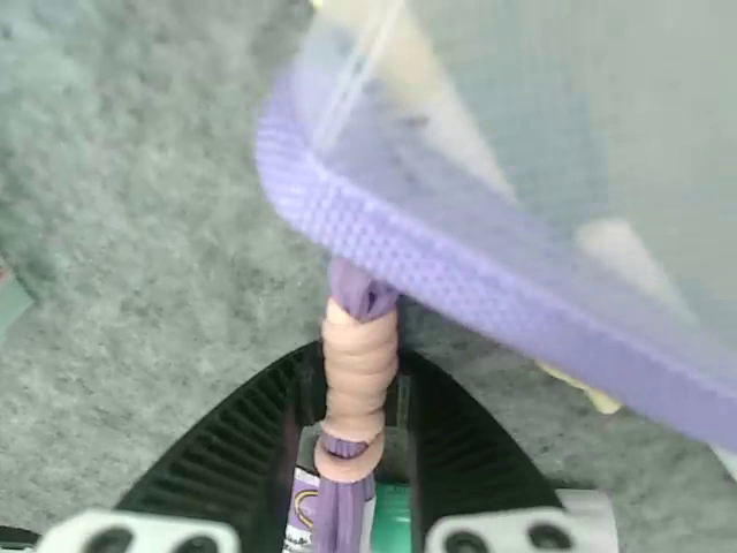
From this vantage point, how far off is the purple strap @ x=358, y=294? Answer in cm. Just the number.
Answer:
10.1
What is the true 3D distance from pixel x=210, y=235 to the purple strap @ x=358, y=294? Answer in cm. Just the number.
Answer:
3.3
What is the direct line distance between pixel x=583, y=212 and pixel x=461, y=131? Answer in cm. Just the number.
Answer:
2.6
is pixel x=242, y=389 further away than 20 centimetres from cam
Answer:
no
